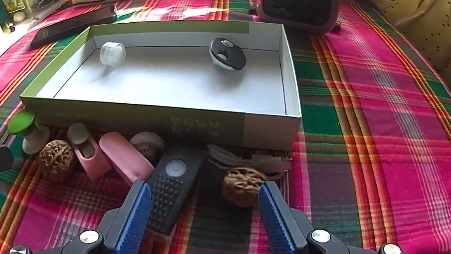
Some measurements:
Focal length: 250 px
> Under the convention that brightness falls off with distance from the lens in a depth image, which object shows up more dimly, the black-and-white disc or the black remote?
the black-and-white disc
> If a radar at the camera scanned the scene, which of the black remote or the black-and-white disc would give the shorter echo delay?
the black remote
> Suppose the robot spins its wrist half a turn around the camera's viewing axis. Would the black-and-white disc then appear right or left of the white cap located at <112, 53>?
left
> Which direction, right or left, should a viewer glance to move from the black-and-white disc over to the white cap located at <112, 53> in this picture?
left
